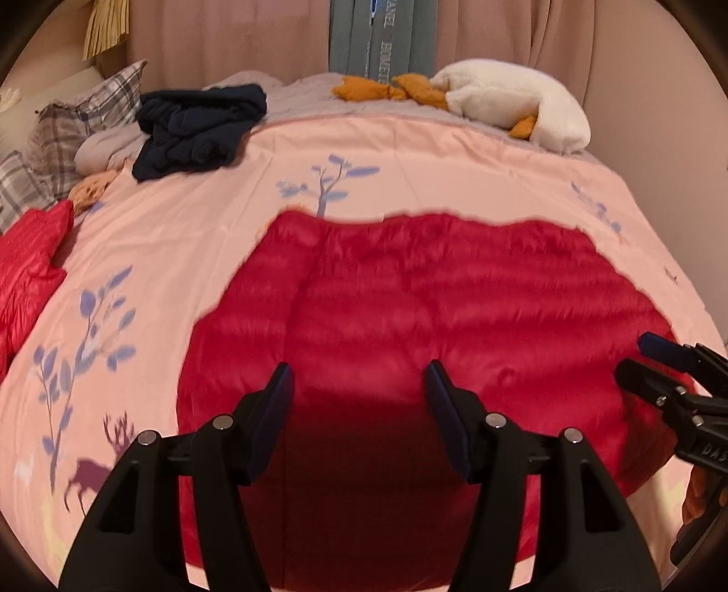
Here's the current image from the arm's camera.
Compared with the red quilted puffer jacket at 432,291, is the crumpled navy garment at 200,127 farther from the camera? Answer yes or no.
Yes.
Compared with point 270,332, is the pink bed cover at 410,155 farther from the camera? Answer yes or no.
Yes.
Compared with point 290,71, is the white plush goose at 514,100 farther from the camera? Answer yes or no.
No.
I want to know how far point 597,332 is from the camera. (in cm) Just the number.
12.9
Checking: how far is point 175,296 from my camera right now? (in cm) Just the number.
24.3
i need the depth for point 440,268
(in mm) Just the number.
162
